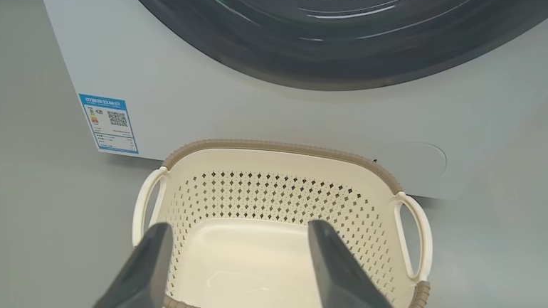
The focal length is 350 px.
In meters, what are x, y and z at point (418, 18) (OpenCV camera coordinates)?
(0.115, -0.108, 0.304)

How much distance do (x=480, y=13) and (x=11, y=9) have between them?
92.6 cm

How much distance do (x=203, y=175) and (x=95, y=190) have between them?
193 millimetres

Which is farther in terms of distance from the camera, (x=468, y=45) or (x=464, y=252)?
(x=464, y=252)

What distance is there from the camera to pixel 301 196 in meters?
0.429

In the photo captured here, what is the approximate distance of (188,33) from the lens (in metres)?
0.306

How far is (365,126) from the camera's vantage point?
1.371 feet

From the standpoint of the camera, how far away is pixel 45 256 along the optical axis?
395 millimetres

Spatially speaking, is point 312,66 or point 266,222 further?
point 266,222

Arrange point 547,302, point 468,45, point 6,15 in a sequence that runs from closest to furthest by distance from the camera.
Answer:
point 468,45 → point 547,302 → point 6,15

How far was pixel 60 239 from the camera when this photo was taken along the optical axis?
41.3 centimetres

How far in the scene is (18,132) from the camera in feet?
1.728

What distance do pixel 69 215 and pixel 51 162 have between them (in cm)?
10.8

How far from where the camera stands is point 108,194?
472 millimetres

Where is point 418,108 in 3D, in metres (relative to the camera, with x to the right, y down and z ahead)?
(0.153, -0.048, 0.398)

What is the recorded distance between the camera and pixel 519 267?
0.479m

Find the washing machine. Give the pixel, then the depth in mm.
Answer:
(220, 113), 417 mm

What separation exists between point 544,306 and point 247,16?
0.493 meters
